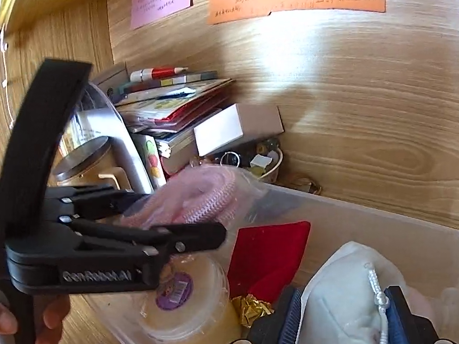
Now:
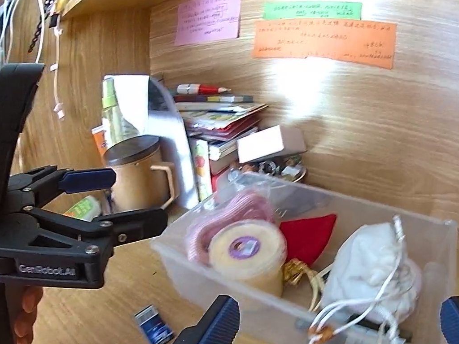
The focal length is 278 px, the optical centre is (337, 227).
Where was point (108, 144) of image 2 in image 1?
[63, 155]
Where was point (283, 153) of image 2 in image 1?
[251, 138]
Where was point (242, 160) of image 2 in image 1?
[202, 152]
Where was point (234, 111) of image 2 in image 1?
[185, 94]
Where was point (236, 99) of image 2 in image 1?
[190, 79]
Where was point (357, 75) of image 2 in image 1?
[339, 25]
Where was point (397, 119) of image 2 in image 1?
[399, 80]
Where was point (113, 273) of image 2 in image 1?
[73, 302]
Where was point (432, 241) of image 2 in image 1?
[453, 260]
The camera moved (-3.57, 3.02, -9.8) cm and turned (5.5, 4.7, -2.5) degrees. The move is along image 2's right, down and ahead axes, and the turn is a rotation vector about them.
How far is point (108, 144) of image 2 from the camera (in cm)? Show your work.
Same point in image 1: (63, 155)
Lens distortion: too large to triangulate
Depth: about 30.1 cm
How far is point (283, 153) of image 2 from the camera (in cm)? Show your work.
Same point in image 1: (251, 138)
Lens distortion: too large to triangulate
Depth: about 36.9 cm
